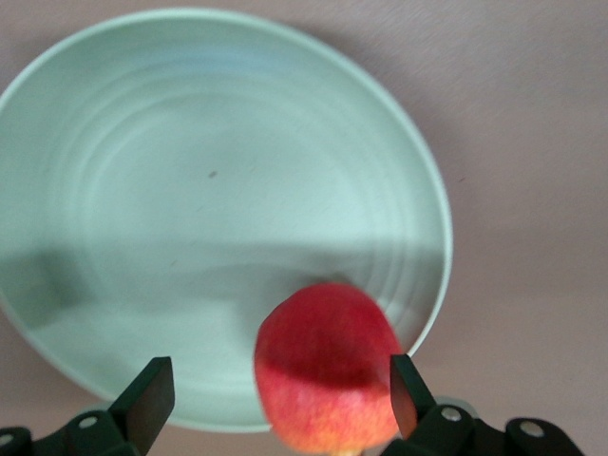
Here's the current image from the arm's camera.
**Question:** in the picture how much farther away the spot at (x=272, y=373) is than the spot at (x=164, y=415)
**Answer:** roughly 2.7 cm

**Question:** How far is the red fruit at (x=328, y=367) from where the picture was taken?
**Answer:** roughly 16.0 cm

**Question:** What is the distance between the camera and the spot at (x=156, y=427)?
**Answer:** roughly 13.2 cm

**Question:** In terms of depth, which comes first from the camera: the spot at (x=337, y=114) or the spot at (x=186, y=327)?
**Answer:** the spot at (x=337, y=114)

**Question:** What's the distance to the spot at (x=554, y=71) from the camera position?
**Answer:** roughly 16.5 cm

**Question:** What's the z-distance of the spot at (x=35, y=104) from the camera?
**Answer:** roughly 16.2 cm

